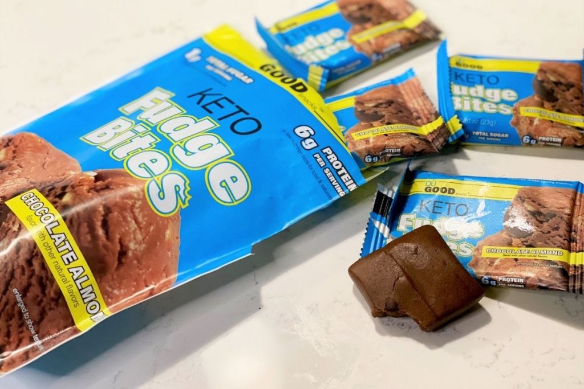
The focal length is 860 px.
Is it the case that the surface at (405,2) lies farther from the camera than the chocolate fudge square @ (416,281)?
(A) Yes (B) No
(A) Yes
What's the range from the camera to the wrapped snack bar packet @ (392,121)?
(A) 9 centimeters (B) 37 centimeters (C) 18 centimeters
(B) 37 centimeters
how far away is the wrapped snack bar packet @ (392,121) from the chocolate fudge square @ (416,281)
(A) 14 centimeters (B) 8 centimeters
(B) 8 centimeters
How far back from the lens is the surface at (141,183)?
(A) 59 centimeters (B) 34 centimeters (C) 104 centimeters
(B) 34 centimeters
